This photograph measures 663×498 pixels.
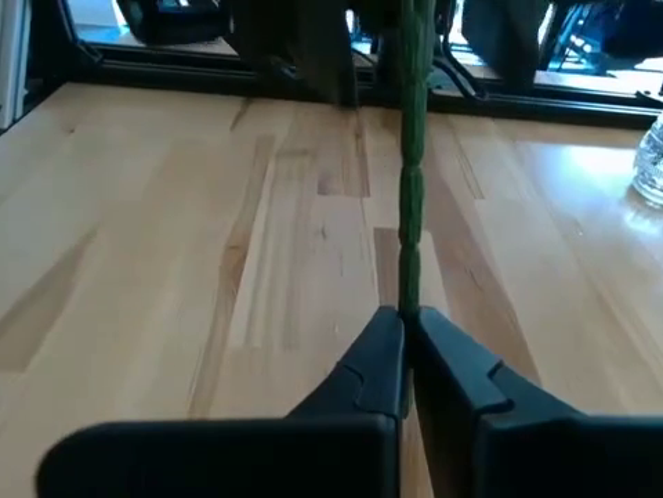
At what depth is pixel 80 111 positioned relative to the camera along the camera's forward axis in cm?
45.5

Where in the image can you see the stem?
[409, 180]

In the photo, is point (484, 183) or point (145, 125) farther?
point (145, 125)

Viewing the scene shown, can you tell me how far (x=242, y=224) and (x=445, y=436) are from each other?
27.9 centimetres

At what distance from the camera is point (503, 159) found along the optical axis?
0.438 m

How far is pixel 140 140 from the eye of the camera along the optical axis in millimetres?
417

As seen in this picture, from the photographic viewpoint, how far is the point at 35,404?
221 millimetres

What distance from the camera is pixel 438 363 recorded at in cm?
7.5

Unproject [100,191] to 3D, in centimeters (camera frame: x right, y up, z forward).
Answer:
(-17.4, 4.3, 35.4)

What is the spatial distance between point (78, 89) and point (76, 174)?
0.579ft

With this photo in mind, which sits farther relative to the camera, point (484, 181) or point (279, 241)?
point (484, 181)

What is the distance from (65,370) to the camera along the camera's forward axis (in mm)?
235

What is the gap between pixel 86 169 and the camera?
0.376 metres

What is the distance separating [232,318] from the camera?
0.871 ft

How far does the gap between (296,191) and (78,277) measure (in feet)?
0.541

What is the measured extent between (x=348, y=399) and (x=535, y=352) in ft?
0.757

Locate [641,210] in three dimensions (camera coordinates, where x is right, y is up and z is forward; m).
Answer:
(0.283, 0.035, 0.383)

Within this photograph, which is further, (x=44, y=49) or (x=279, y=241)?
(x=44, y=49)
